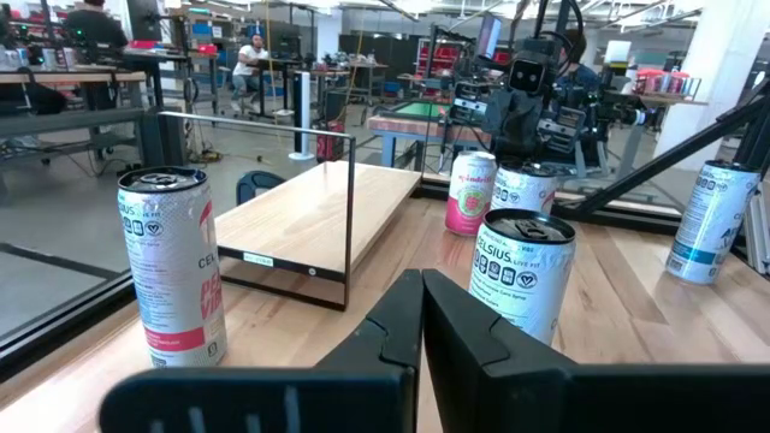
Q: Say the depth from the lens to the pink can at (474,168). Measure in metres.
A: 0.562 metres
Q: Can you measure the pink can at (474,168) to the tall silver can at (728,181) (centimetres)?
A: 30.4 centimetres
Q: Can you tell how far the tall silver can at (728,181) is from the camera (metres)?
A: 0.467 metres
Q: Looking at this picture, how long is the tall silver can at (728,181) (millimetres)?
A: 157 millimetres
